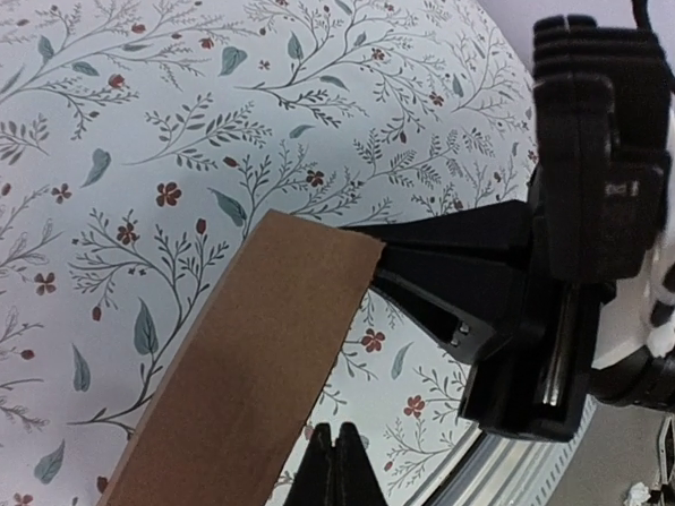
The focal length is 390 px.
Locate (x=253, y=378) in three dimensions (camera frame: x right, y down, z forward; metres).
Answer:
(-0.027, 0.040, 0.116)

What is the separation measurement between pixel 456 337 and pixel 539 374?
0.133 feet

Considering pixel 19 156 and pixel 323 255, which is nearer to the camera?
pixel 323 255

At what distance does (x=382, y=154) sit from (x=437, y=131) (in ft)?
0.266

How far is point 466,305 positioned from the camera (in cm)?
11.4

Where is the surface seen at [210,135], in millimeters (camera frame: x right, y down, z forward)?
(-86, -80, 244)

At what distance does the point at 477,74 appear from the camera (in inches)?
16.54

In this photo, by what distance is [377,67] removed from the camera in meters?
0.335

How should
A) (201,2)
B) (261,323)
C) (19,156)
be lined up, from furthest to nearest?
(201,2), (19,156), (261,323)

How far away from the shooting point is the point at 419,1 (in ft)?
1.334

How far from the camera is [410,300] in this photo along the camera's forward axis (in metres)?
0.155

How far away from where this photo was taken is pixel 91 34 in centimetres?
21.2

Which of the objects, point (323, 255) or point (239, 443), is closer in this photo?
point (239, 443)

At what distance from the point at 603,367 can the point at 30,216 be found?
0.922ft

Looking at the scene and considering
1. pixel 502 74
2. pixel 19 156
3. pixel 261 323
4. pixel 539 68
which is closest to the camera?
pixel 539 68

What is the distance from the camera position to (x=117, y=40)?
222 mm

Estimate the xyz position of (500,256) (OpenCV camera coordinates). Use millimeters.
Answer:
(53, 1, 118)

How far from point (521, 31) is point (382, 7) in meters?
0.296

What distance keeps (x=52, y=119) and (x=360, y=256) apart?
21.8cm

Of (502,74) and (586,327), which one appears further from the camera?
(502,74)

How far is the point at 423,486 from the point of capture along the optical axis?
0.261 m

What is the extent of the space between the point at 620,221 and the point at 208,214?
0.724 feet

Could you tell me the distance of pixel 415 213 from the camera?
1.028ft
